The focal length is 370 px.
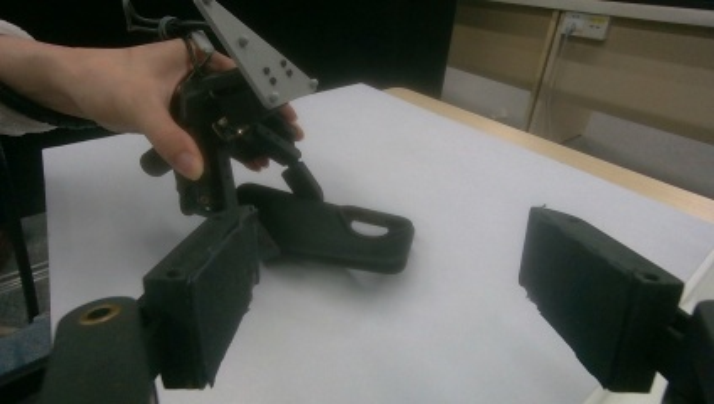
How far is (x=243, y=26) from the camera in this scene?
0.726 ft

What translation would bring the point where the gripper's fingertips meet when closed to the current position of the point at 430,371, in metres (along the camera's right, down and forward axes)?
(0.035, 0.092, 0.107)

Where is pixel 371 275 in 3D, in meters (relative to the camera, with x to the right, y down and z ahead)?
(0.012, 0.055, 0.284)

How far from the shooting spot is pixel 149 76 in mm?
237

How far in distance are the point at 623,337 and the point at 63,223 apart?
0.418m

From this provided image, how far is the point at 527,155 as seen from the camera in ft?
1.484

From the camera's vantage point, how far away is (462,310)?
257 millimetres

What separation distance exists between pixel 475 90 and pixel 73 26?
220.7cm

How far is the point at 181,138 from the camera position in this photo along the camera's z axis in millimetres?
222

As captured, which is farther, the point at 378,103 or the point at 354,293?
the point at 378,103

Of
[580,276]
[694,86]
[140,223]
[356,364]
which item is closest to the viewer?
[580,276]

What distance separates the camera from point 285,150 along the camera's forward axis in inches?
12.04

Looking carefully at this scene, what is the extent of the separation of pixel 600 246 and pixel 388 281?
0.209m

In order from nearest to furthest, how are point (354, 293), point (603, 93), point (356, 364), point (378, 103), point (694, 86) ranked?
point (356, 364)
point (354, 293)
point (378, 103)
point (694, 86)
point (603, 93)

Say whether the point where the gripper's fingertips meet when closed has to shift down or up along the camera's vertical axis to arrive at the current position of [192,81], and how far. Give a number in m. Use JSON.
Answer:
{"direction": "up", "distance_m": 0.089}

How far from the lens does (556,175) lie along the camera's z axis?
0.412 m

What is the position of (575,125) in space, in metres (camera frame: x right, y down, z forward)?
(1.176, -0.425, 1.954)

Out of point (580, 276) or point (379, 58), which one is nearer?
point (580, 276)

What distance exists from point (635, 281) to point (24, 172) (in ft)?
3.282

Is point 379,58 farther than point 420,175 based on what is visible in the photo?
Yes

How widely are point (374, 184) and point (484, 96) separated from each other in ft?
7.432

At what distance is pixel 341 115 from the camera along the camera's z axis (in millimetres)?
556

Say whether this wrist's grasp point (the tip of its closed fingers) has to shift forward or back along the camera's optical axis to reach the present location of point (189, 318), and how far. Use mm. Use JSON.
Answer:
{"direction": "back", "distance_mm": 47}

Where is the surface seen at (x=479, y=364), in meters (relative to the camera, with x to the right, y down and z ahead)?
(0.075, 0.098, 0.222)

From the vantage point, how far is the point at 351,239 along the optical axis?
0.908 feet

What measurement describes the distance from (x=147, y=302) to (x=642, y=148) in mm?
2457

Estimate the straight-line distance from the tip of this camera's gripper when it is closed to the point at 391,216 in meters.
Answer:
0.201
